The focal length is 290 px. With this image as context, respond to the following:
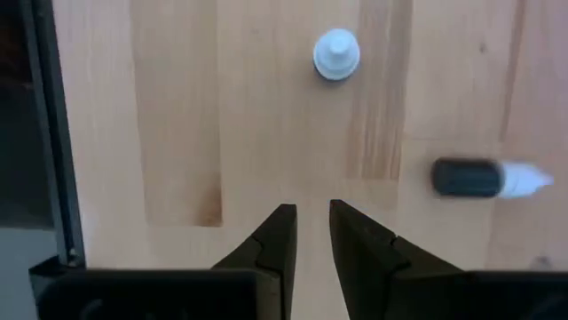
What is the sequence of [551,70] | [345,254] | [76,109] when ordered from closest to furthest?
[345,254] → [551,70] → [76,109]

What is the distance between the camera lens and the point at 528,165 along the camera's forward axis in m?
0.134

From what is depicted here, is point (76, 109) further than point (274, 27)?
Yes

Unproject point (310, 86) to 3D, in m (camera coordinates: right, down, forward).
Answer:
(0.012, -0.037, 0.141)

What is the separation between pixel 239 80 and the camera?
5.69 inches

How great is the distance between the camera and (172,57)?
147mm

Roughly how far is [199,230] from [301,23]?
0.400ft

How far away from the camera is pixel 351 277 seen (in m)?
0.081

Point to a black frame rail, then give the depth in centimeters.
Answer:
[49, 133], 15.9 centimeters

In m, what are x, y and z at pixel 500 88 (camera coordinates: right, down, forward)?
(0.099, -0.033, 0.130)

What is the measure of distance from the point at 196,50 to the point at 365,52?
83 mm

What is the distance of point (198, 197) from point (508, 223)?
160 millimetres

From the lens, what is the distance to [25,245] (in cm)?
17.5

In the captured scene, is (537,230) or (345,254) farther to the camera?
(537,230)

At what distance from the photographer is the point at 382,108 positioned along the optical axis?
13.8 centimetres

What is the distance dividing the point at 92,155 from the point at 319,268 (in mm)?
143

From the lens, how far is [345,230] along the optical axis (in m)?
0.084

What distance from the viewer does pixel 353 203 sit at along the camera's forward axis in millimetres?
148
